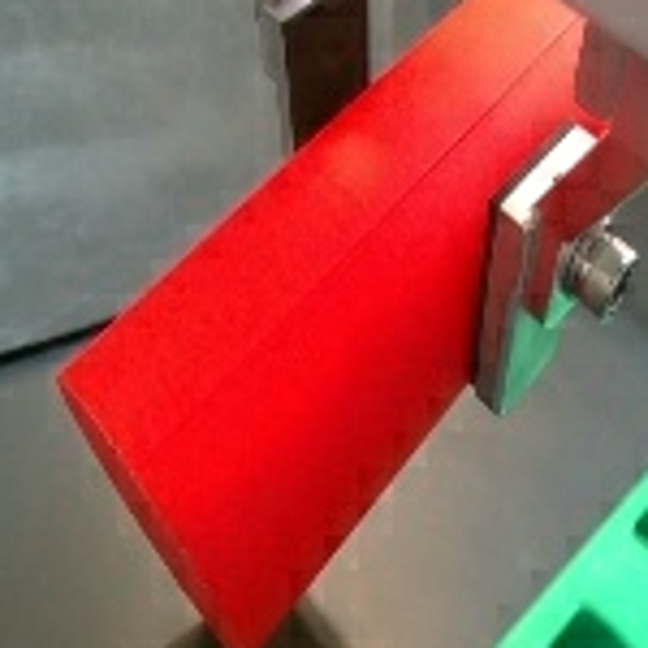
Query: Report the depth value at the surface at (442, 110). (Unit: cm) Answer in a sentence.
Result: The surface at (442, 110) has a depth from the camera of 12.6 cm.
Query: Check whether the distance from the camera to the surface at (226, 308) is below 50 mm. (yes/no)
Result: no
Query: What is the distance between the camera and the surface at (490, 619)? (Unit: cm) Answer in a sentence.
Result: The surface at (490, 619) is at a depth of 31.7 cm.
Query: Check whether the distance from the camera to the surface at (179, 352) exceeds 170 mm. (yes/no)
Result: no
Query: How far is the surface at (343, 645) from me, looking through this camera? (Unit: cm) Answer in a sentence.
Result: Along the camera's viewing axis, the surface at (343, 645) is 22.4 cm out.
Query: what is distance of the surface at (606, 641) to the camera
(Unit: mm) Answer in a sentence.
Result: Seen from the camera, the surface at (606, 641) lies at a depth of 263 mm.
